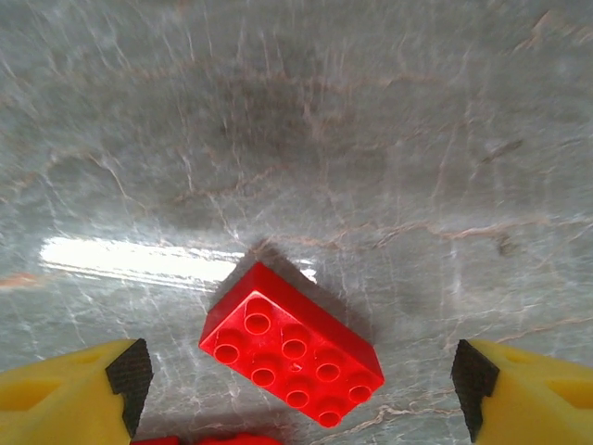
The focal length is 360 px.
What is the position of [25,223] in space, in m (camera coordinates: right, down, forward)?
(-0.096, 0.002, 0.125)

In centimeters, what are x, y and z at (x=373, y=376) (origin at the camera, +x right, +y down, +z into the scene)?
(2.7, 5.9, 13.4)

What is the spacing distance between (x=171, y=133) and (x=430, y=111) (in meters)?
0.085

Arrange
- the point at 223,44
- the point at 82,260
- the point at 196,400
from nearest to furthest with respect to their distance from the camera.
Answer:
1. the point at 223,44
2. the point at 82,260
3. the point at 196,400

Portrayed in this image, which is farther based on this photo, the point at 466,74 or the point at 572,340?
the point at 572,340

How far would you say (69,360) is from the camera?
77mm

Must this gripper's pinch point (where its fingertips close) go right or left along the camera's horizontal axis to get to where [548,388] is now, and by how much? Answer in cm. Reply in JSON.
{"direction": "right", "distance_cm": 4.5}

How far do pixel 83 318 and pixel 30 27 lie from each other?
0.332ft

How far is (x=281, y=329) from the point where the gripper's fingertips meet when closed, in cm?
3.3

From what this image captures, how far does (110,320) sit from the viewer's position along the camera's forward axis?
14.1 centimetres

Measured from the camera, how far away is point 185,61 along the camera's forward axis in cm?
11.0

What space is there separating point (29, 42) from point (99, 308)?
0.093 m

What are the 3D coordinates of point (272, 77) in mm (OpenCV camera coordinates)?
(-9, -45, 113)

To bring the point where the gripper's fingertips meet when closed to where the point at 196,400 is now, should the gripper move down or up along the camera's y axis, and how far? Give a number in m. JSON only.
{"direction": "down", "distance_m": 0.044}

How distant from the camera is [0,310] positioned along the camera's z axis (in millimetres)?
137

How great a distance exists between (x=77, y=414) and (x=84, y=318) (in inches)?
3.44

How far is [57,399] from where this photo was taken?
0.062 metres

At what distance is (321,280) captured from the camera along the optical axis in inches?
5.51

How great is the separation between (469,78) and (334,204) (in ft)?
0.198

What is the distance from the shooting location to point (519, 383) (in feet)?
0.222

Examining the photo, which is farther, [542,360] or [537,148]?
[537,148]

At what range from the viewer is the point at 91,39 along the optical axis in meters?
0.107

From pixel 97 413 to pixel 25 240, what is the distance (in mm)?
87

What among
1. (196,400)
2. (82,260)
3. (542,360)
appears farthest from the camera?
(196,400)

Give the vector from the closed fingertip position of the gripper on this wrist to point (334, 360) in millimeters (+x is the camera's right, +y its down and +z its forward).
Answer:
(12, 15, 34)

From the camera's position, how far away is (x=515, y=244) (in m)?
0.139

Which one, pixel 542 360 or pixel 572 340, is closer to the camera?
pixel 542 360
